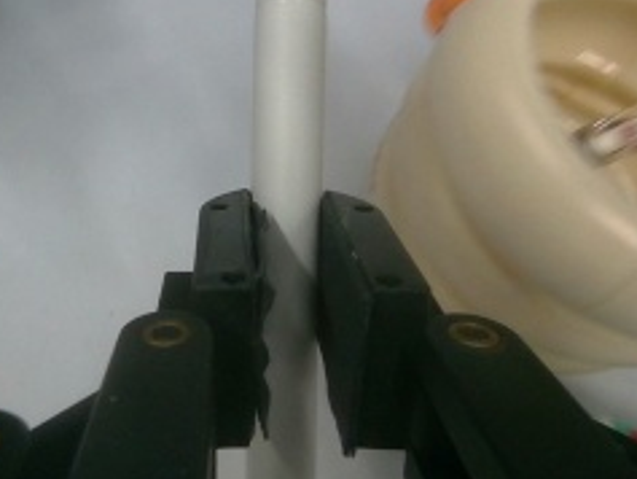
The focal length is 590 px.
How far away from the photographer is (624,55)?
0.18m

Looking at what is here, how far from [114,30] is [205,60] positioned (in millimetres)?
39

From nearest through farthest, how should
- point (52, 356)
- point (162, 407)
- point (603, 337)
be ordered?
point (162, 407) < point (603, 337) < point (52, 356)

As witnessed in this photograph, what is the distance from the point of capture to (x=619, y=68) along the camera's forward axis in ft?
0.61

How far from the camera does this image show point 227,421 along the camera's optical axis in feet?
0.26

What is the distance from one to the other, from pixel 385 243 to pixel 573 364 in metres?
0.10

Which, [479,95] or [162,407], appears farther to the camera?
[479,95]

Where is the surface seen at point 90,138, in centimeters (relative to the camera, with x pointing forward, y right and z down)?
(20.3, -8.4, -3.7)

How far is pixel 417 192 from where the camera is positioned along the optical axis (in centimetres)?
15.5

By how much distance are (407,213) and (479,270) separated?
2.7cm

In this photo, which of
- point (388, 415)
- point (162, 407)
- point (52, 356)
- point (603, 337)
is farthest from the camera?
point (52, 356)

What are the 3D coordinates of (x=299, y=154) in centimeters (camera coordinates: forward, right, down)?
(8.8, -0.3, -1.3)

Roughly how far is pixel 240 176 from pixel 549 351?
11.0cm

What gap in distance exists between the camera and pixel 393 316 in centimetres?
7.3

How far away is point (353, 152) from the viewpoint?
0.705 feet

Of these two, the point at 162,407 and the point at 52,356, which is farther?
the point at 52,356

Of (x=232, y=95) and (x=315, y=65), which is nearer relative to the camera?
(x=315, y=65)

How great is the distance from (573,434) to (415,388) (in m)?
0.02

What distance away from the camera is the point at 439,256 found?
15.3 centimetres

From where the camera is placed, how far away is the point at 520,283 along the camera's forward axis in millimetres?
138

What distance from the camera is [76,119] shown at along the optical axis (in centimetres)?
20.4

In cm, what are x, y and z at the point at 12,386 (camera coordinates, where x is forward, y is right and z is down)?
(17.6, -9.8, 4.7)
